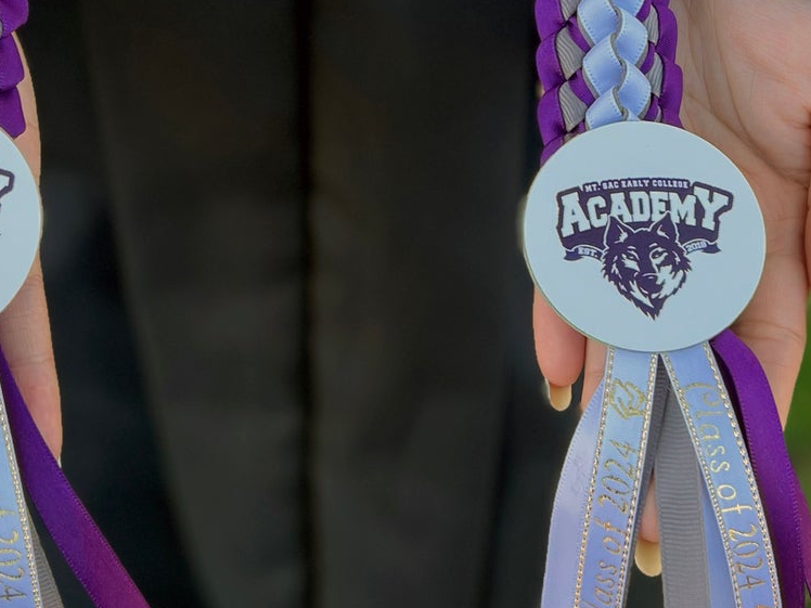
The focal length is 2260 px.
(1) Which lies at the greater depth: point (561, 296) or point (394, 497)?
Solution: point (394, 497)
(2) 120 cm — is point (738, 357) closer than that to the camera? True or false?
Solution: True
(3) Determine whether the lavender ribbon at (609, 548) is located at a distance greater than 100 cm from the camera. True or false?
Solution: False
